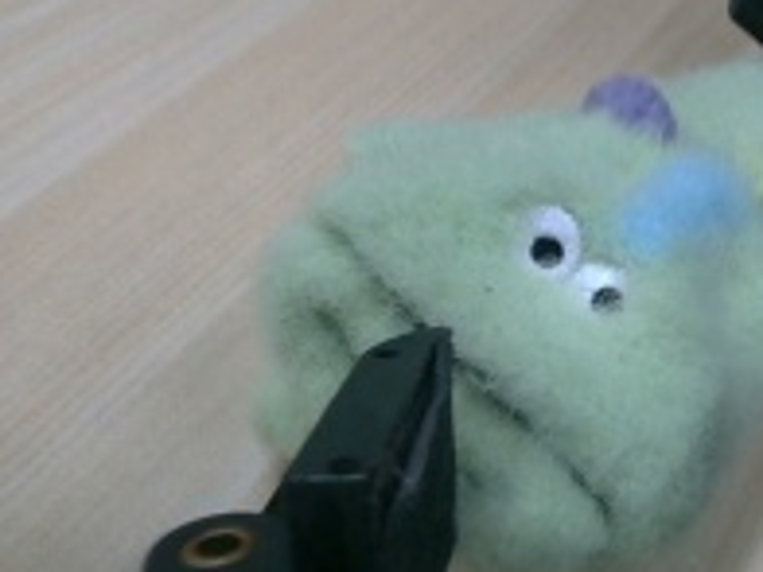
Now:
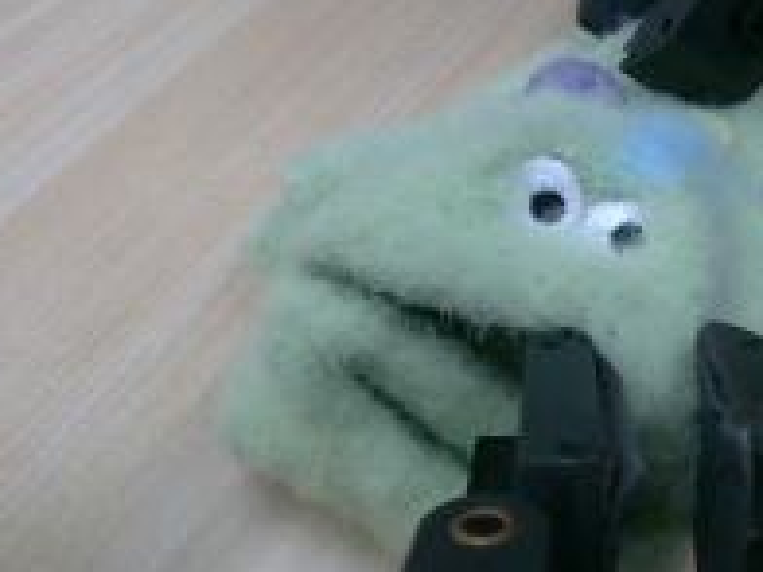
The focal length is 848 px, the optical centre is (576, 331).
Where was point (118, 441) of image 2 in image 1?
[129, 445]
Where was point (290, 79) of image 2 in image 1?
[317, 96]
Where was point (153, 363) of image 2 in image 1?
[168, 368]
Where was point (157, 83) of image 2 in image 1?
[182, 86]
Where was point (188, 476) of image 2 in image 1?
[200, 486]
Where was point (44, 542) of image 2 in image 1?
[47, 544]
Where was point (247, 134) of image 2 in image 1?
[272, 146]
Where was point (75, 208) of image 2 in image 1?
[93, 204]
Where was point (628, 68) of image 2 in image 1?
moved
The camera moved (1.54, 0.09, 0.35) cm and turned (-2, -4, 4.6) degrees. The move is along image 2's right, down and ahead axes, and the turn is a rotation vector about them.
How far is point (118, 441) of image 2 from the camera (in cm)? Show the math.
Same point in image 1: (129, 445)
Lens distortion: small
With the camera's turn undone = (129, 445) rotated by (2, 4, -4.6) degrees = (213, 444)
Shift in x = 213 - 118 = 95 px
Pixels from centre = 213 - 576 = -363 px
Depth = (focal length × move right - pixels from centre × move ahead) / shift = (848 × 1.54 - (-363) × 0.35) / 95 = (1305.92 - (-127.05)) / 95 = 1432.97 / 95 = 15.1 cm
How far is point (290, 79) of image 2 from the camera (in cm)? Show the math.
Same point in image 1: (317, 96)
Lens distortion: small
With the camera's turn undone = (317, 96) rotated by (2, 4, -4.6) degrees = (359, 88)
Shift in x = 359 - 290 = 69 px
Pixels from centre = 359 - 576 = -217 px
Depth = (focal length × move right - pixels from centre × move ahead) / shift = (848 × 1.54 - (-217) × 0.35) / 69 = (1305.92 - (-75.95)) / 69 = 1381.87 / 69 = 20.0 cm
